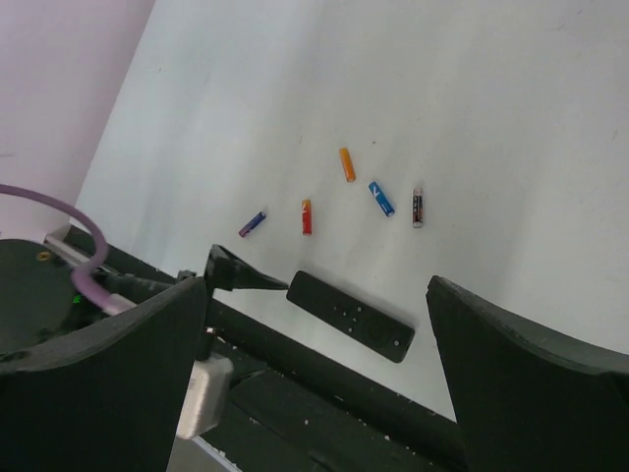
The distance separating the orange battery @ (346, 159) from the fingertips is 0.322 m.
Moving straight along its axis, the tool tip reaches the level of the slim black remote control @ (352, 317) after 0.108 m.
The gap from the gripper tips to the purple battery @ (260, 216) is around 0.359 m.
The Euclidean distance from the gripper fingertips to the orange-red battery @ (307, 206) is 0.323 m.
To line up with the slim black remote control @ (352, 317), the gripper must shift right.
